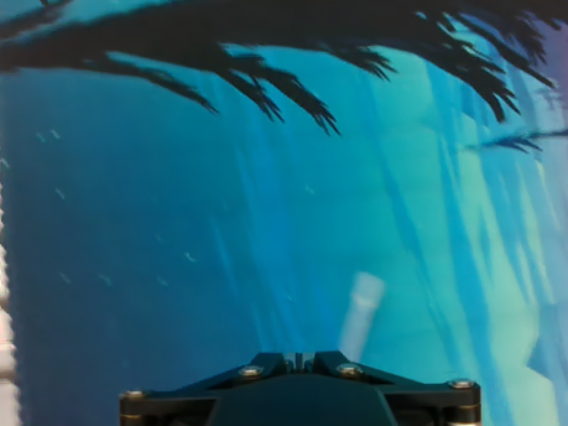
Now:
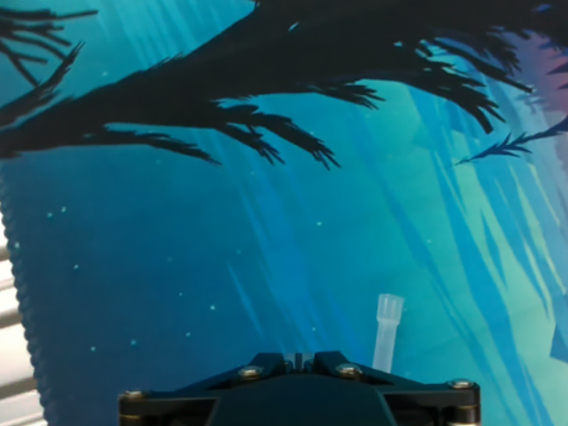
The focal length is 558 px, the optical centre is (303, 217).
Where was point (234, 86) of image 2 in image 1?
[246, 34]
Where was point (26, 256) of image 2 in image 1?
[12, 176]
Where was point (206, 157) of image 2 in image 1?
[204, 103]
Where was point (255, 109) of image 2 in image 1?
[262, 60]
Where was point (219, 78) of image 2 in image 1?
[232, 24]
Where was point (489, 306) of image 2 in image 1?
[469, 301]
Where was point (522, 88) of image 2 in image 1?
[544, 81]
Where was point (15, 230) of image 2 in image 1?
[4, 148]
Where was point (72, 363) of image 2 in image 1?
[36, 289]
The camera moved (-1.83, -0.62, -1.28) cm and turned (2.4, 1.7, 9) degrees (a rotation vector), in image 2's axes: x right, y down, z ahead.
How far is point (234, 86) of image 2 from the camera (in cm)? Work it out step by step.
Match in image 1: (246, 34)
Lens distortion: small
Corrected for the turn = (246, 34) rotated by (-2.4, -1.7, -9) degrees = (204, 71)
Disparity in x = 204 - 234 = -30 px
Pixels from centre = 204 - 303 = -99 px
Depth = (focal length × move right - pixels from centre × move ahead) / disparity = (558 × (-1.83) - (-99) × (-1.28)) / (-30) = (-1021.14 - 126.72) / (-30) = -1147.86 / (-30) = 38.3 cm
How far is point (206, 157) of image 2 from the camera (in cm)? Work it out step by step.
Match in image 1: (204, 103)
Lens distortion: small
Corrected for the turn = (204, 103) rotated by (-2.4, -1.7, -9) degrees = (173, 145)
Disparity in x = 173 - 206 = -33 px
Pixels from centre = 173 - 303 = -130 px
Depth = (focal length × move right - pixels from centre × move ahead) / disparity = (558 × (-1.83) - (-130) × (-1.28)) / (-33) = (-1021.14 - 166.4) / (-33) = -1187.54 / (-33) = 36.0 cm
